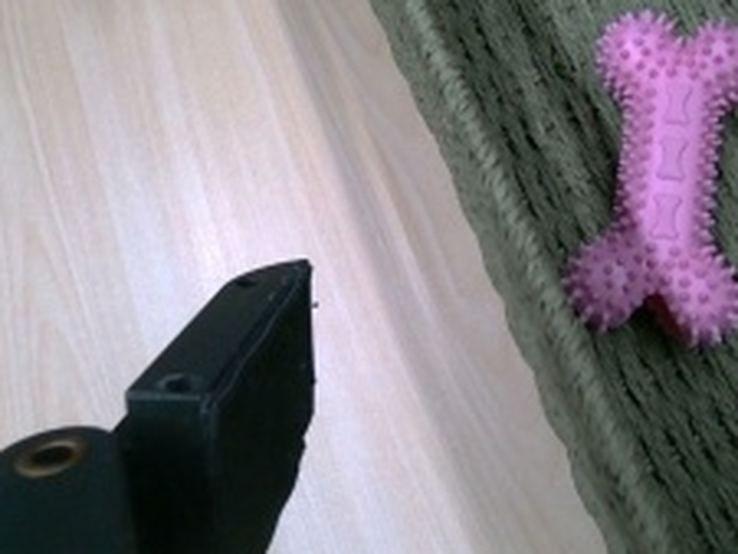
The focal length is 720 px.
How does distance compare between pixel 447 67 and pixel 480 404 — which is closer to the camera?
pixel 447 67

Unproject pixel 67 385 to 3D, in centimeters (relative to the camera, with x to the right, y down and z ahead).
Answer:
(-11.8, 4.3, 30.1)

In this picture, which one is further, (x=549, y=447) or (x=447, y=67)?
(x=549, y=447)

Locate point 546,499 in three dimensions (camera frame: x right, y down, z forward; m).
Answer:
(0.061, 0.077, 0.241)

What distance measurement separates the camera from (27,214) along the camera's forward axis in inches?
12.88

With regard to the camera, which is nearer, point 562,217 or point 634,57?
point 634,57

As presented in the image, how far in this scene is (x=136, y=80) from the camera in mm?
332

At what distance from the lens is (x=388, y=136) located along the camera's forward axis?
11.50 inches

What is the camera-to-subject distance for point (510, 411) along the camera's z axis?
25.2cm

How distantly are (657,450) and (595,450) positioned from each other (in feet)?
0.371

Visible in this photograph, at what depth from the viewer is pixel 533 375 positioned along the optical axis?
0.252 meters

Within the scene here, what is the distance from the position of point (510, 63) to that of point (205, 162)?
0.134 meters

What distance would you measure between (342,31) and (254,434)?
0.261m

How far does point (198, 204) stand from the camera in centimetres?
30.7

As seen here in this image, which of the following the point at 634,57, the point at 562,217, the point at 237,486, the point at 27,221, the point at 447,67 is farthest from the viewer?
the point at 27,221

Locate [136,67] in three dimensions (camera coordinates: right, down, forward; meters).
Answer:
(-0.104, -0.095, 0.334)

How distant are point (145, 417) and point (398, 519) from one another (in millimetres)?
198

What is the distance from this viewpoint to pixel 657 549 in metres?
0.123

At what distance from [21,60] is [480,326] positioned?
0.252 metres

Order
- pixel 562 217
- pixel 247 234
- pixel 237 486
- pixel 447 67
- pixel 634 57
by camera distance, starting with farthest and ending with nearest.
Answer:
pixel 247 234
pixel 562 217
pixel 634 57
pixel 447 67
pixel 237 486

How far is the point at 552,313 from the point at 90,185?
0.246m

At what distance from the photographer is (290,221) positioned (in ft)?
0.964

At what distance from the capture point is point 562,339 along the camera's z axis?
137mm
